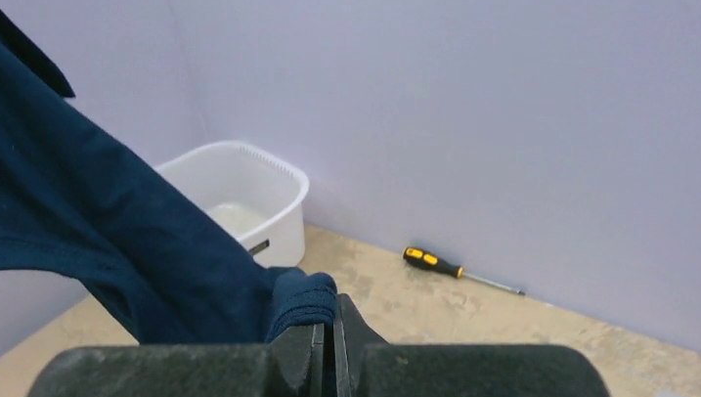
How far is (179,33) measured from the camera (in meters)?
0.80

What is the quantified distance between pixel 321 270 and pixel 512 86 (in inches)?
16.83

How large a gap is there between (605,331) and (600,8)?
1.375ft

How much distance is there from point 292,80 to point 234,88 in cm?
15.5

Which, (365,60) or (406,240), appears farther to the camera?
(406,240)

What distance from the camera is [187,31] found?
31.06 inches

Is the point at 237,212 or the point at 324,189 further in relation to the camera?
the point at 237,212

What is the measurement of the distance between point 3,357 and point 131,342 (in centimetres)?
20.8

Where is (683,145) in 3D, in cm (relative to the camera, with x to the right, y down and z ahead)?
(34.9, -5.6, 45.1)

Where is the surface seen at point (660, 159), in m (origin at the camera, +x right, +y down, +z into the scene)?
(0.338, -0.042, 0.470)

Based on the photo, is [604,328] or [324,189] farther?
[324,189]

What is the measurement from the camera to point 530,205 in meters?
0.58

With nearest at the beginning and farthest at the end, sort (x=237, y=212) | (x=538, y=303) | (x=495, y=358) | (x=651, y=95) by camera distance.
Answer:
(x=495, y=358), (x=651, y=95), (x=538, y=303), (x=237, y=212)

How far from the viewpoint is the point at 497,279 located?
0.68 metres

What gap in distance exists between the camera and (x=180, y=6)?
2.505 feet

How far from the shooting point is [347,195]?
77.2cm

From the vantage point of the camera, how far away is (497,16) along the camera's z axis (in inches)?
19.22

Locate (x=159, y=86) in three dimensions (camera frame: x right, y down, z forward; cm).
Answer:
(-36.9, -21.6, 80.4)

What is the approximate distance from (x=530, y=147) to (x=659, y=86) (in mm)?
145

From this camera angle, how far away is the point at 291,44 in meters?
0.67

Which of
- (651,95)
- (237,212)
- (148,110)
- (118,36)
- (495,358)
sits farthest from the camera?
(237,212)

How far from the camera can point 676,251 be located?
509mm

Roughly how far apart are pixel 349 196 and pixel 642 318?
46.9 centimetres
